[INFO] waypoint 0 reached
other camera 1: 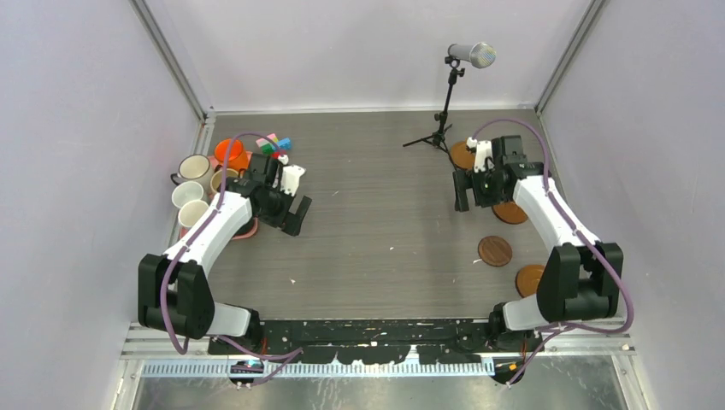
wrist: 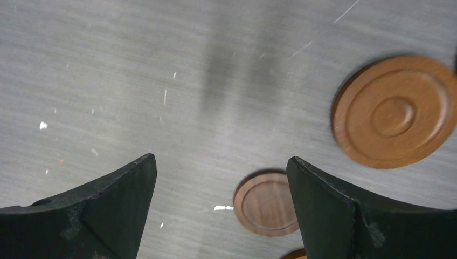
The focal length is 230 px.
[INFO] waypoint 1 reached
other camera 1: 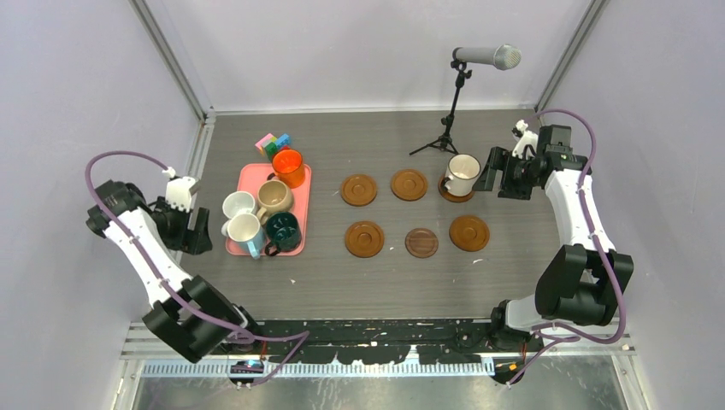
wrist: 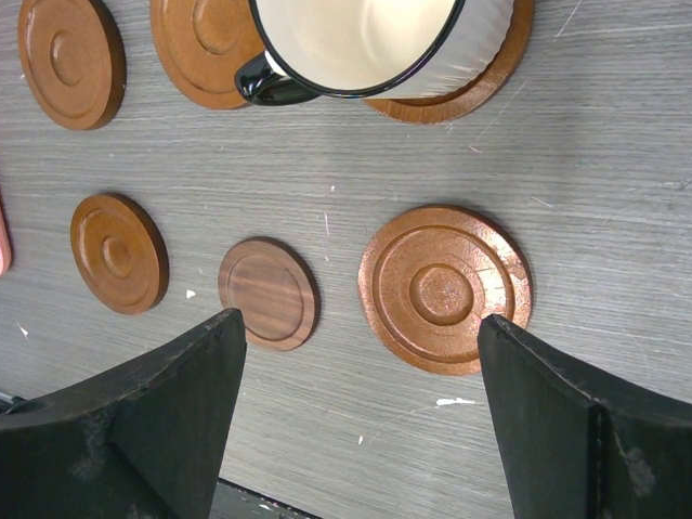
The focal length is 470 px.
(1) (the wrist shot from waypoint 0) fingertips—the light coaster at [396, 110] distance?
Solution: About 18.1 centimeters
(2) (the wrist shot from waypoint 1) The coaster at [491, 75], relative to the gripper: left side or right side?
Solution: Right
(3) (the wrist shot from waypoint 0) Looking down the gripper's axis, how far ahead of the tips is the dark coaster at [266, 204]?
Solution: About 2.7 centimeters
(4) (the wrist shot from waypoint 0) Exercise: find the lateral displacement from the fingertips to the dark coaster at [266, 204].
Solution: 5.0 centimeters right
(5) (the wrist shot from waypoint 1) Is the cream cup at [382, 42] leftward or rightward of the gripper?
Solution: Right
